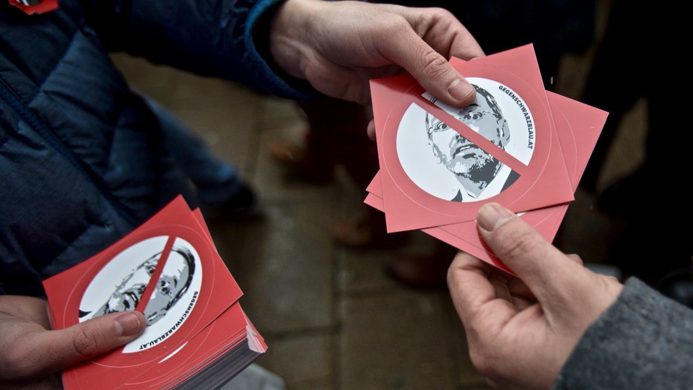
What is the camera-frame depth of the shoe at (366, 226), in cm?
89.1
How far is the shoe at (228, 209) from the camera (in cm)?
95.4
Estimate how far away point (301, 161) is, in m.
1.02
